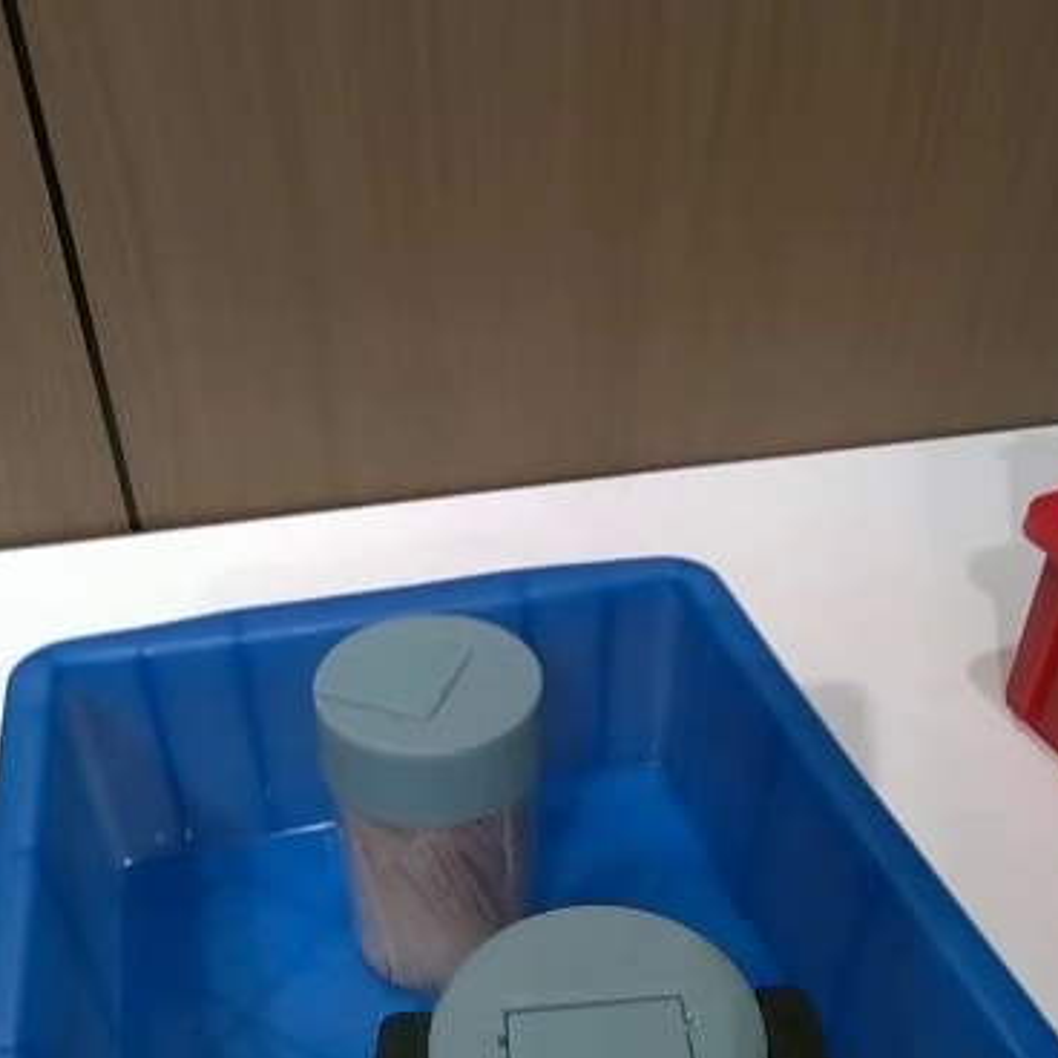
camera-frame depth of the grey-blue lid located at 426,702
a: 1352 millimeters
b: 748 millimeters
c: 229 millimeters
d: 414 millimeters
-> c: 229 millimeters
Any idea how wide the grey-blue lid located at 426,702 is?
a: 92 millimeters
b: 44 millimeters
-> b: 44 millimeters
